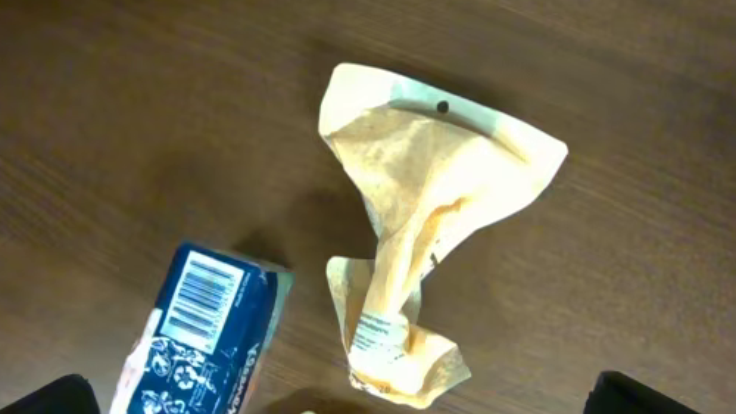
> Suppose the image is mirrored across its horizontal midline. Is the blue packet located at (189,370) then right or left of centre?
Left.
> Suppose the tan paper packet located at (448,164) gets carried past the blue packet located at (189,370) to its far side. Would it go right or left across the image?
Left.
